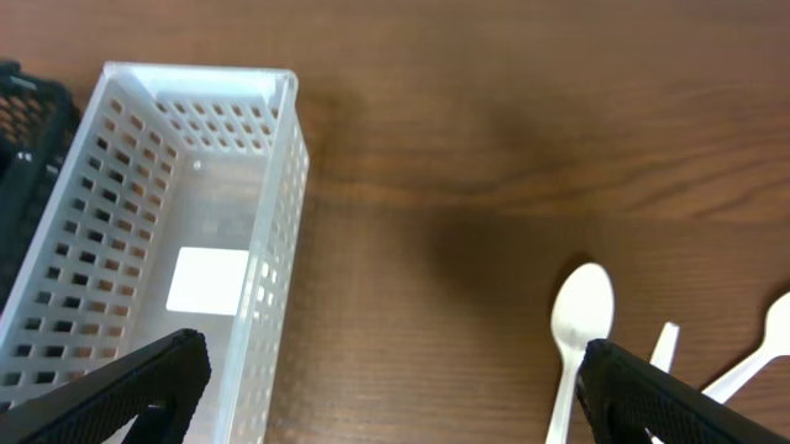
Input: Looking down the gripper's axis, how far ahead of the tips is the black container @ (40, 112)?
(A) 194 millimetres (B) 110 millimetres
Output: A
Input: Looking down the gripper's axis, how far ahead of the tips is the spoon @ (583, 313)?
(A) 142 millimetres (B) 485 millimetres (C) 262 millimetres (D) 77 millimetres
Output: A
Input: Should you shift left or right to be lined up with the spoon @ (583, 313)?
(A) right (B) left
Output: A
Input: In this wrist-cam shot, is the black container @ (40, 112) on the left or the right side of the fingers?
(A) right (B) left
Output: B
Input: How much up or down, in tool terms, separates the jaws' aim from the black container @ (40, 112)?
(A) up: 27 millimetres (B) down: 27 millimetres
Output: A
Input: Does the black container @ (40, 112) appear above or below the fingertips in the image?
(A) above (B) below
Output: A
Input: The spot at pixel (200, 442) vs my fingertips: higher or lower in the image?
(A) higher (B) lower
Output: B
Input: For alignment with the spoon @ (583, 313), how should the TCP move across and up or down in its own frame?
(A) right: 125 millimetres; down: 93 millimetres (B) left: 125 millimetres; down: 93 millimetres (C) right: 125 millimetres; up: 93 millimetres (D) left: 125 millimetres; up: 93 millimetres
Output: A
